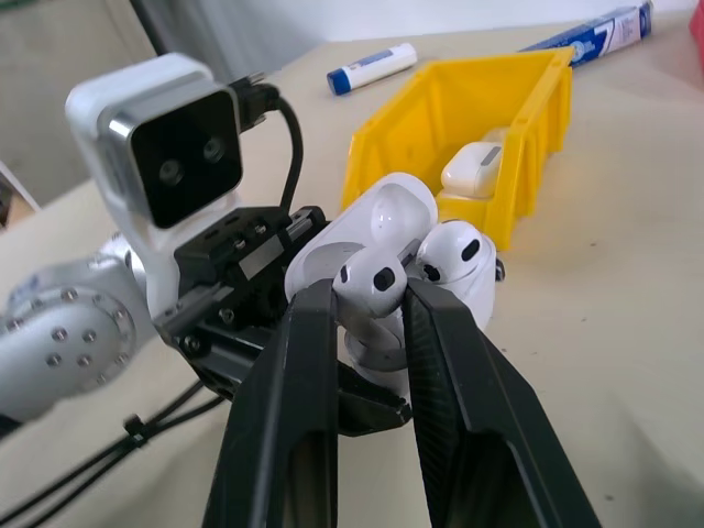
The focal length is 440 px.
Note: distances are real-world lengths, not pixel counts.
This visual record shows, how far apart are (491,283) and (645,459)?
14.6 cm

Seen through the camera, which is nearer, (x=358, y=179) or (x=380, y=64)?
(x=358, y=179)

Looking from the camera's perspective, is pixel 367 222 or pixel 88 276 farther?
pixel 88 276

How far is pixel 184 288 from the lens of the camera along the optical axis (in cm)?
16.7

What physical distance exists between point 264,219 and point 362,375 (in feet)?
0.268

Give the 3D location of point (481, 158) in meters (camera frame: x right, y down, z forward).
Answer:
(0.107, -0.080, 0.340)

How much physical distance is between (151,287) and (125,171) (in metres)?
0.053

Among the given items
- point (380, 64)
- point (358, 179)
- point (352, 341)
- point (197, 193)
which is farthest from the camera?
point (380, 64)

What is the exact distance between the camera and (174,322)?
0.148m

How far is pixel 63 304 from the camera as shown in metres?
0.199

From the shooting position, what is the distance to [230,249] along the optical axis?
0.161 m

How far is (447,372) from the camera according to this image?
0.065 meters

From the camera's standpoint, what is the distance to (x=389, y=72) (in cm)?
66.0

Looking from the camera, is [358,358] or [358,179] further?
[358,179]

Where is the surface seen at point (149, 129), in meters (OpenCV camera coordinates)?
(-0.060, -0.041, 0.134)

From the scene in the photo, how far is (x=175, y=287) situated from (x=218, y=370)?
0.044m

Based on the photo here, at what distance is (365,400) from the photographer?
0.113 metres

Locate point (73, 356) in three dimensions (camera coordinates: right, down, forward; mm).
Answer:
(-128, 45, 204)

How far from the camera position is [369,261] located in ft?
0.320

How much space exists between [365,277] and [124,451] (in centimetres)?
23.9

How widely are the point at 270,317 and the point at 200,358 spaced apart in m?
0.031

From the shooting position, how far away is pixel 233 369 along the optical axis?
0.464 feet

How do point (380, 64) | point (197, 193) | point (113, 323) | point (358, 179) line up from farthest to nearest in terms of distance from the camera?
point (380, 64) > point (358, 179) > point (113, 323) > point (197, 193)
